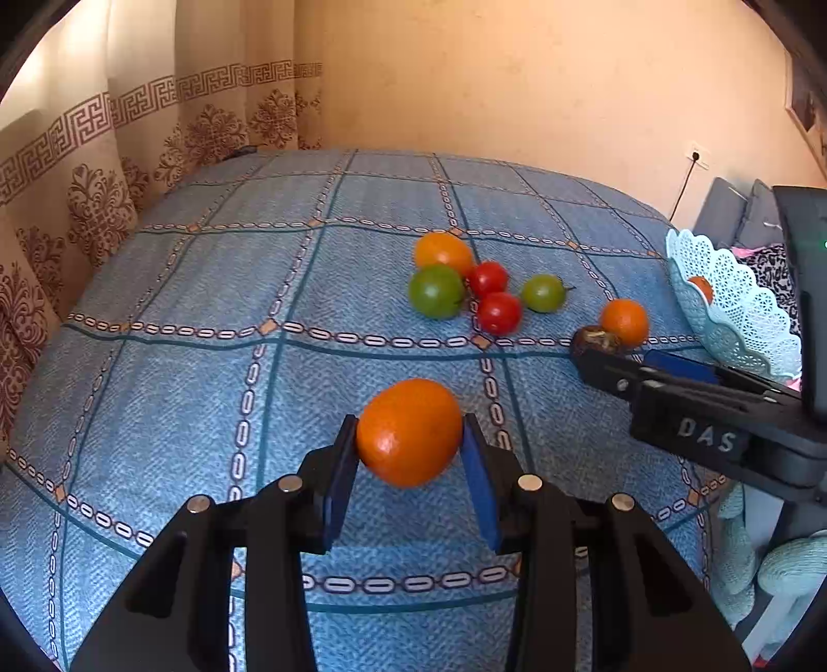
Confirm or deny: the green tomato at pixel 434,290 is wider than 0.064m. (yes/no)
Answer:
No
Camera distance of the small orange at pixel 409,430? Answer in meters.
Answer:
That's 0.098m.
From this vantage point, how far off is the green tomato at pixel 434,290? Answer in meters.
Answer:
About 0.183m.
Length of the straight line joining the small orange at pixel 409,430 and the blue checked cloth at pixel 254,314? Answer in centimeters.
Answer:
13.7cm or so.
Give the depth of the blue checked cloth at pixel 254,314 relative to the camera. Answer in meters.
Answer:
Somewhere near 0.182m.
